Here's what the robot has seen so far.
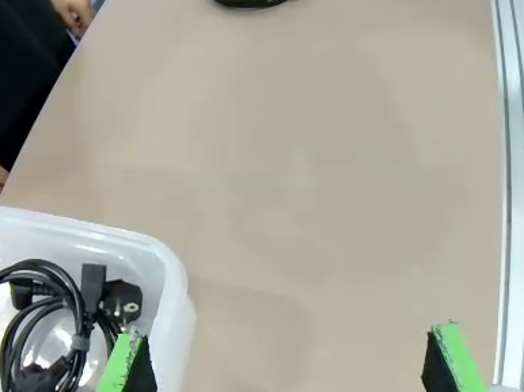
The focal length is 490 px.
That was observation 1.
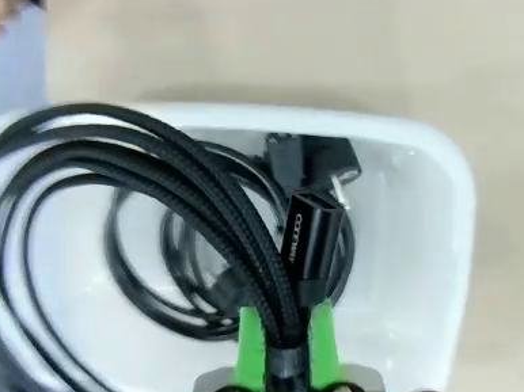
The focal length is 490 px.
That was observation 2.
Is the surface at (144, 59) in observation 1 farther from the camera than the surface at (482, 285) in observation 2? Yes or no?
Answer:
Yes.
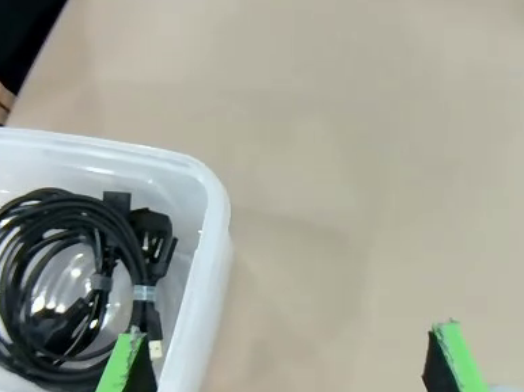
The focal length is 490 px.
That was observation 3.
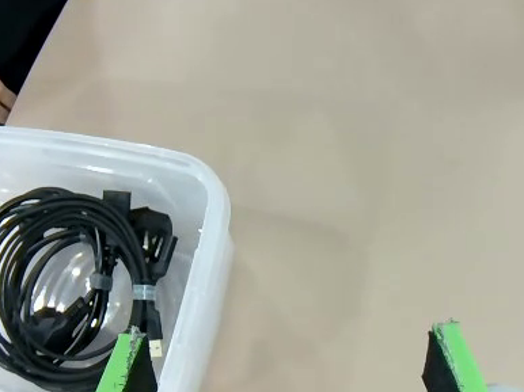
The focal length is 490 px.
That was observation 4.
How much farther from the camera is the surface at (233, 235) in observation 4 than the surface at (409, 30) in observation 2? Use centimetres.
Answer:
10.2 cm.
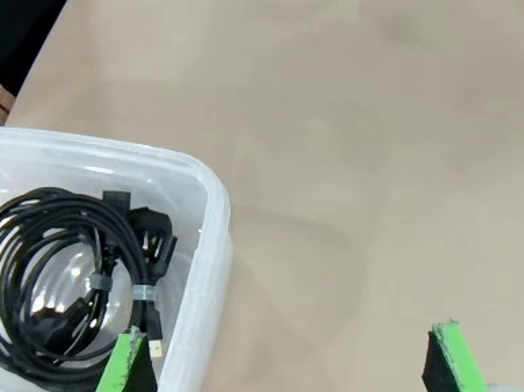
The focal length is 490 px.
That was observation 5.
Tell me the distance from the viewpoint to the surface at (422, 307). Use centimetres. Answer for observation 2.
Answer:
About 36.6 cm.
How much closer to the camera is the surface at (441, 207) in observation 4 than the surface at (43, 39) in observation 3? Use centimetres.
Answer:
29.1 cm.
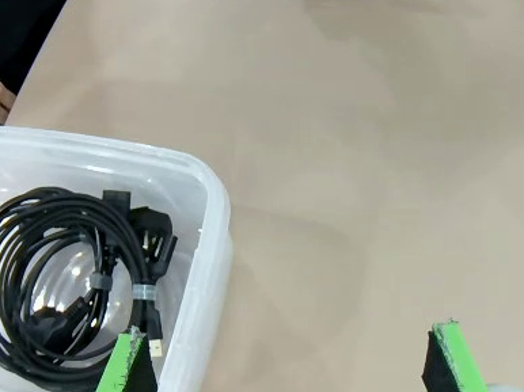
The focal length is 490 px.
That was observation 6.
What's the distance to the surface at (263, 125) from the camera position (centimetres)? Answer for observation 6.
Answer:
About 45.5 cm.
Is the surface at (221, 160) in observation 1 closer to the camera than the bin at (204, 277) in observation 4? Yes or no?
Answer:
No.
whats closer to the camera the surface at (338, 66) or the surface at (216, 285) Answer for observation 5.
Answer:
The surface at (216, 285).
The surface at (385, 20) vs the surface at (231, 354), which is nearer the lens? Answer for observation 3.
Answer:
The surface at (231, 354).
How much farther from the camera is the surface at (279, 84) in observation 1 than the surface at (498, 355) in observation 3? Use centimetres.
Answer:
24.2 cm.
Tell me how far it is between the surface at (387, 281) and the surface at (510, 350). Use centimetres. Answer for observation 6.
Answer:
About 11.6 cm.
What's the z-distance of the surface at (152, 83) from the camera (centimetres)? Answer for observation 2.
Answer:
About 38.0 cm.
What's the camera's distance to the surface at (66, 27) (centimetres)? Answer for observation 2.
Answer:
About 38.6 cm.
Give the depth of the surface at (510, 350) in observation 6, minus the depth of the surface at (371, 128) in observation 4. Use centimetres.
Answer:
-9.5 cm.
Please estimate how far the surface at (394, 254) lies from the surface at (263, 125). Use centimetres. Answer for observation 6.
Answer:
About 16.9 cm.
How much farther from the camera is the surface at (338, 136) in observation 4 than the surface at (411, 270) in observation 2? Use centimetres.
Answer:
7.8 cm.
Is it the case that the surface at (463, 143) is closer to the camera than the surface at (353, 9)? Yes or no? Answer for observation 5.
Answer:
Yes.
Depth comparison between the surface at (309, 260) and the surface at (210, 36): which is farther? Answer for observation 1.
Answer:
The surface at (210, 36).
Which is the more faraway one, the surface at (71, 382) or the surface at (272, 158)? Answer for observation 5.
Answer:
The surface at (272, 158).
